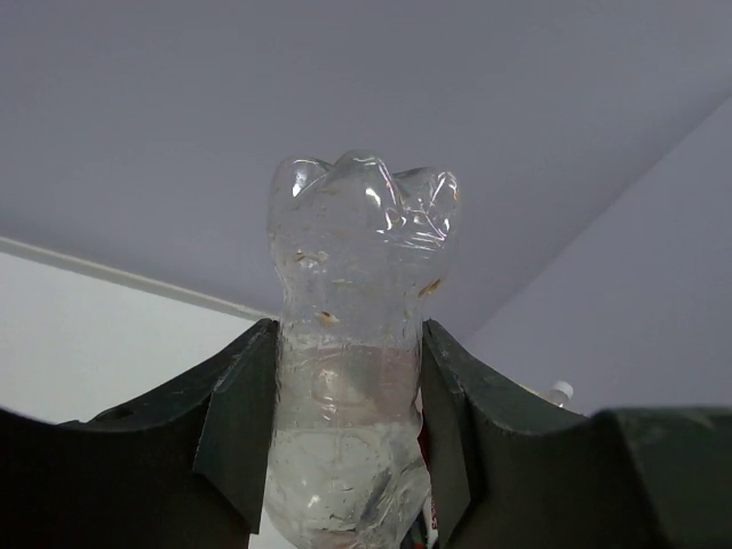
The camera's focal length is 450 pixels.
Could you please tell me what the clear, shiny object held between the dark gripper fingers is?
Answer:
It is a clear plastic bottle, held upside down.
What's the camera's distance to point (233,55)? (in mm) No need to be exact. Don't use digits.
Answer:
five hundred seventy millimetres
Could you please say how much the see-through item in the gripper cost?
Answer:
Sorry, I can't tell from the photo.
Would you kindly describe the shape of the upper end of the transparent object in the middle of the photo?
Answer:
Its upper end is lobed, with several rounded bumps.
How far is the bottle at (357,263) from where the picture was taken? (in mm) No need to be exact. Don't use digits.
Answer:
one hundred twenty-six millimetres
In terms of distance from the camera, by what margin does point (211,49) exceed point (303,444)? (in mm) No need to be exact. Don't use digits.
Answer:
four hundred thirty-three millimetres
